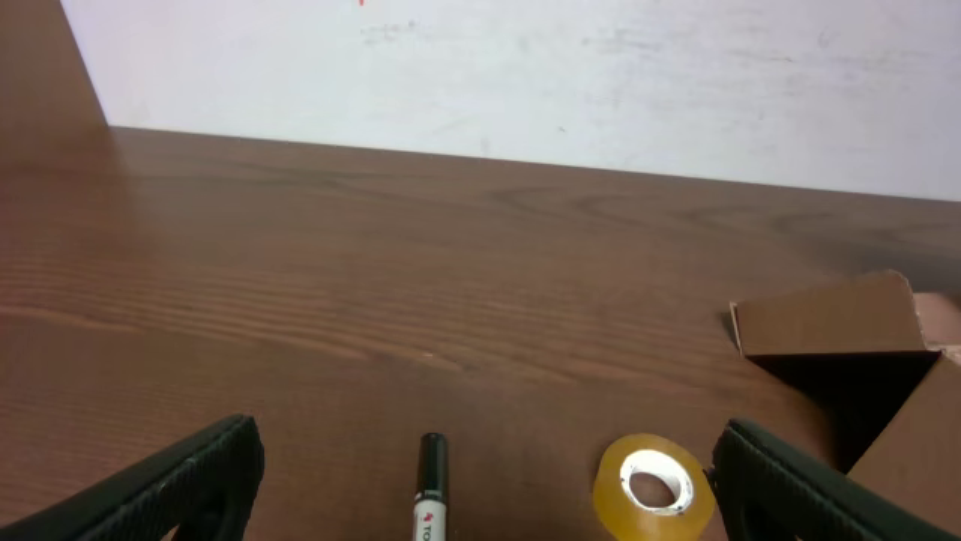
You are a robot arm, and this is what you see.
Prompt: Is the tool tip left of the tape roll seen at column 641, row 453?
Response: yes

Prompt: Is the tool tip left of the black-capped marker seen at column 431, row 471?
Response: no

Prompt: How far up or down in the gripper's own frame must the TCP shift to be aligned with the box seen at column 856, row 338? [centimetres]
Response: Go 7.1 cm down.

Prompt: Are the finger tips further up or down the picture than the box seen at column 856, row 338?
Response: In the picture, the finger tips appear further down.

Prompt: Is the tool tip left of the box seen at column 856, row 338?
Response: yes

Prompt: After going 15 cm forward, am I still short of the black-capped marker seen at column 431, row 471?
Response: no

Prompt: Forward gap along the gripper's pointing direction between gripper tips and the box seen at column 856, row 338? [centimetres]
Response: Something like 14.3 cm.

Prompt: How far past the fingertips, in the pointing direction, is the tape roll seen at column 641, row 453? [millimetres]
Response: 115 mm more.

